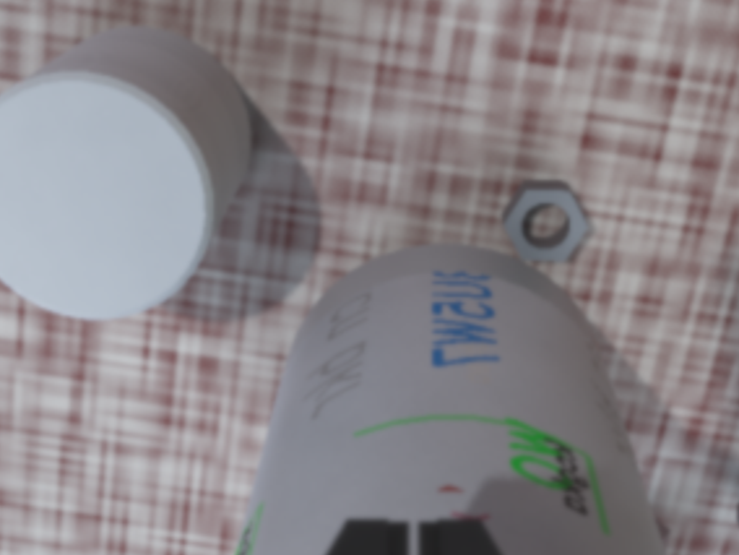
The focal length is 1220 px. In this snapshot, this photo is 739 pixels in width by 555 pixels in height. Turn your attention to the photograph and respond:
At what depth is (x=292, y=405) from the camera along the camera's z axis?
186 millimetres

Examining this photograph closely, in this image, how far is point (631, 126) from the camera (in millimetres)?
213

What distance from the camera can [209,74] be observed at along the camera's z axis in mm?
202

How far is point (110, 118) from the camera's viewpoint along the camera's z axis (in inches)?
6.83

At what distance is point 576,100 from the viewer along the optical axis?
211 mm

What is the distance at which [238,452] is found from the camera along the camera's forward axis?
0.24 m

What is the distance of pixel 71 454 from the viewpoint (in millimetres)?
240

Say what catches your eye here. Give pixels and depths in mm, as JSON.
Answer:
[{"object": "cylinder", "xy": [105, 173], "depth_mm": 176}, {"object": "bottle", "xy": [469, 433], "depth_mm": 153}, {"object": "nut", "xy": [552, 243], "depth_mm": 216}]

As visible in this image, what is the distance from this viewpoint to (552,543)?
5.21 inches
